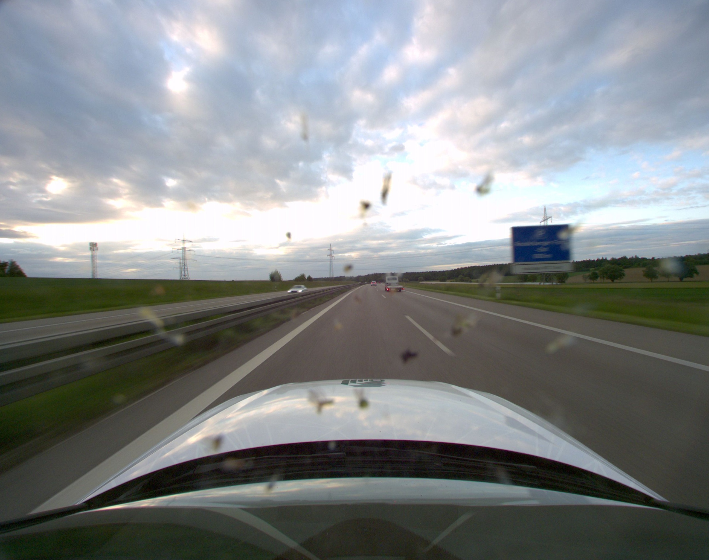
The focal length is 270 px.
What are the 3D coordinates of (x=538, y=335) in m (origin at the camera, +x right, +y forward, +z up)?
(4.80, 7.12, -1.50)

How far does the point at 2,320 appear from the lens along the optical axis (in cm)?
1452

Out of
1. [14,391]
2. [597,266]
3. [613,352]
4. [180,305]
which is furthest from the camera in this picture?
[180,305]

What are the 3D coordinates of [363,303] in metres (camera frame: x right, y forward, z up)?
(0.26, 17.74, -1.68)

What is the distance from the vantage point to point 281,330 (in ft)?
27.8

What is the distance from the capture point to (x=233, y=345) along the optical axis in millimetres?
6427

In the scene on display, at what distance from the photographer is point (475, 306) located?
14.6m

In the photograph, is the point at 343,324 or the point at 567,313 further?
the point at 567,313

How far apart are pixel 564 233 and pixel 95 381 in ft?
75.7

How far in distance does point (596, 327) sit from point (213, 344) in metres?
11.0

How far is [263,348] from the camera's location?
20.2 feet

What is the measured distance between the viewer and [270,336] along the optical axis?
7.50m

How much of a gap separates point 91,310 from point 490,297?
31082 millimetres

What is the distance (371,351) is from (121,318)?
665 inches

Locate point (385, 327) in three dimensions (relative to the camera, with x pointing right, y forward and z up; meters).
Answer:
(0.87, 8.78, -1.60)

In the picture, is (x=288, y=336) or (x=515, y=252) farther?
(x=515, y=252)

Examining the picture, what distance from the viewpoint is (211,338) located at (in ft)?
21.8

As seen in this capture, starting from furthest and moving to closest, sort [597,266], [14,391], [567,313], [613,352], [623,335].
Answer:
[597,266] > [567,313] > [623,335] > [613,352] > [14,391]

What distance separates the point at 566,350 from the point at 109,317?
21463mm

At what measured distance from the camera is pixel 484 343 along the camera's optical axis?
6.29 m

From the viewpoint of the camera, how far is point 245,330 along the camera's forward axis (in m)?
8.17

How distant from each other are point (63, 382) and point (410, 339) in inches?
242

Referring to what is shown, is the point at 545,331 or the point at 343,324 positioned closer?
the point at 545,331
